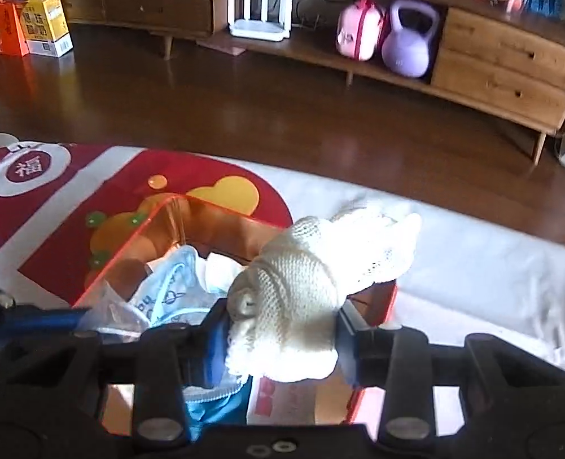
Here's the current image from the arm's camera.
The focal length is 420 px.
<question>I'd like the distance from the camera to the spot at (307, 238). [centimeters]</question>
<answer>13.6</answer>
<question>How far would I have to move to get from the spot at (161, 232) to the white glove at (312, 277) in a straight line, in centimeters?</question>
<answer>21.8</answer>
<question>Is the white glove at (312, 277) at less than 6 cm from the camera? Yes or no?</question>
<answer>no</answer>
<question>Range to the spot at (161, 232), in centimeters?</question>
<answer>31.8</answer>
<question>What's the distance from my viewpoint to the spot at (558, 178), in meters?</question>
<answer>1.293</answer>
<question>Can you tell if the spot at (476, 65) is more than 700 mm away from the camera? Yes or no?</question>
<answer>yes</answer>
